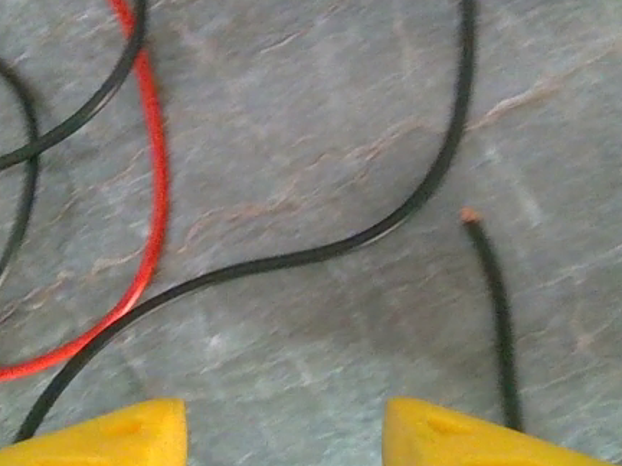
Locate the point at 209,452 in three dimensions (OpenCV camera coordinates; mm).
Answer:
(-25, 54, 138)

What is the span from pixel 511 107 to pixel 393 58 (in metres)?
0.028

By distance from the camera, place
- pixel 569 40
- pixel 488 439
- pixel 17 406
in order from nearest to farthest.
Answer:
pixel 488 439
pixel 569 40
pixel 17 406

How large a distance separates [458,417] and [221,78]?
91 millimetres

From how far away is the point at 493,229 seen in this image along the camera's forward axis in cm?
12.6

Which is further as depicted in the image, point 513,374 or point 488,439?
point 513,374

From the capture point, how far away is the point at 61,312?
142 mm

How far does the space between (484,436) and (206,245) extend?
8.0 cm

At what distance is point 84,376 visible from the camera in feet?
0.467

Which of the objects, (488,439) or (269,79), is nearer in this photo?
(488,439)

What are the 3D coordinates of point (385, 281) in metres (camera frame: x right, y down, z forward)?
(0.017, 0.011, 0.130)

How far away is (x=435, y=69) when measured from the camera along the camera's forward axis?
12.5 centimetres

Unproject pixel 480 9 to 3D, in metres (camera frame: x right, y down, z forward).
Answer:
(0.037, -0.049, 0.123)

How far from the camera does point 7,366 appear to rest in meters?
0.145

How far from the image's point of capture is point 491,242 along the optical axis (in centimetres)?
12.6

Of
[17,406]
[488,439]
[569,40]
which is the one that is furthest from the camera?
[17,406]

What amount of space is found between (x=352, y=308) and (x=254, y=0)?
7.6cm

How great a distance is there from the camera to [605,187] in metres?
0.122

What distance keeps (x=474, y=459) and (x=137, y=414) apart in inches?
1.84

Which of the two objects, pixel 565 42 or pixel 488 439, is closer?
pixel 488 439

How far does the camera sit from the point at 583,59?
12.1cm

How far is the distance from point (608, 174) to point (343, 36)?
0.065m

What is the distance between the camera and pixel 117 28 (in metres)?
0.136
